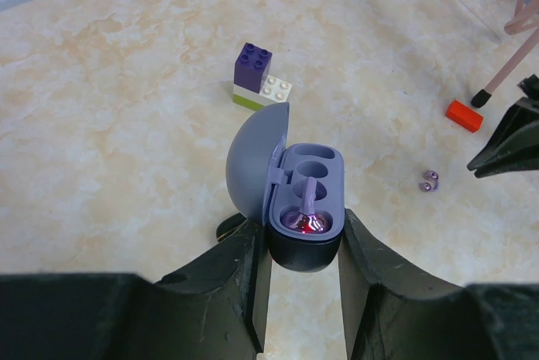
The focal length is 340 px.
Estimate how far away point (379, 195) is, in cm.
42.2
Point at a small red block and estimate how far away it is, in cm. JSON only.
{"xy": [461, 113], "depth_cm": 48.4}
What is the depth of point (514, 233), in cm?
44.2
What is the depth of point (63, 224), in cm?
33.4
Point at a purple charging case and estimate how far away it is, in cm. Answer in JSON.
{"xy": [269, 169], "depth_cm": 11.9}
